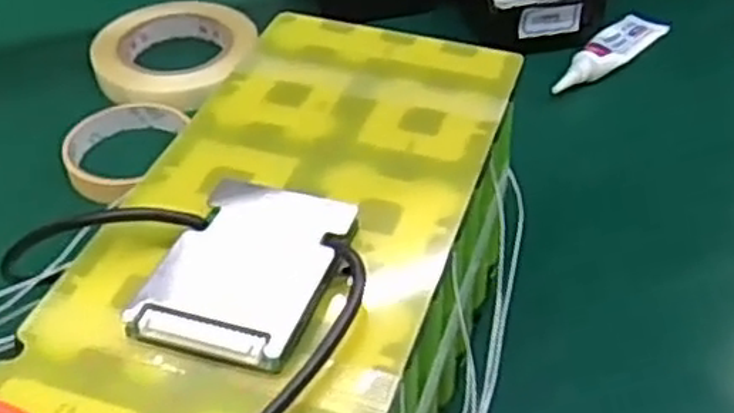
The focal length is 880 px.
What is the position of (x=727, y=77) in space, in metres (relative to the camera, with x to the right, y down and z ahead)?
(0.276, -0.098, 0.645)

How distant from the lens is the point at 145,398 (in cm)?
31.0

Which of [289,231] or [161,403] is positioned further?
[289,231]

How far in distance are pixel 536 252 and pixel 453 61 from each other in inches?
5.35

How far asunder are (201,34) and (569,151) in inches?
12.18

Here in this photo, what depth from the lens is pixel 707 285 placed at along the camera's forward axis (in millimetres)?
505

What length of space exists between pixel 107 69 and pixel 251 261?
14.92 inches

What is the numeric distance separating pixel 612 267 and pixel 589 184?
7.3 cm

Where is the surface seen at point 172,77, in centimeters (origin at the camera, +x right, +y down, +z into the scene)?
(-14.1, -9.5, 66.1)

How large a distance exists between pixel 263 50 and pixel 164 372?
0.661 feet

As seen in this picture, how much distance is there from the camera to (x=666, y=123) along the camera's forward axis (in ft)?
2.014

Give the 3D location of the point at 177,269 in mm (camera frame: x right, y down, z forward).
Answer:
(-70, 23, 336)

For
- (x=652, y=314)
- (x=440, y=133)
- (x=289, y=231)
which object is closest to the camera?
(x=289, y=231)

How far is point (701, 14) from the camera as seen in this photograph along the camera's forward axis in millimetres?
698

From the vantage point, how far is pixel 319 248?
1.114 feet

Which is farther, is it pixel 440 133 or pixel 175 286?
pixel 440 133

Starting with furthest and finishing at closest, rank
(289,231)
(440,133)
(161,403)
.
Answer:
1. (440,133)
2. (289,231)
3. (161,403)

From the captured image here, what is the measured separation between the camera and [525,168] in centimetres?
56.1

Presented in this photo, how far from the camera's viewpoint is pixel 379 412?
0.300m

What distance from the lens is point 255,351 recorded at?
12.13 inches

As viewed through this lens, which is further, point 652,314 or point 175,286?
point 652,314

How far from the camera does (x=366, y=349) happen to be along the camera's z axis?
0.320 metres

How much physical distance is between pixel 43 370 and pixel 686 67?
0.514 meters
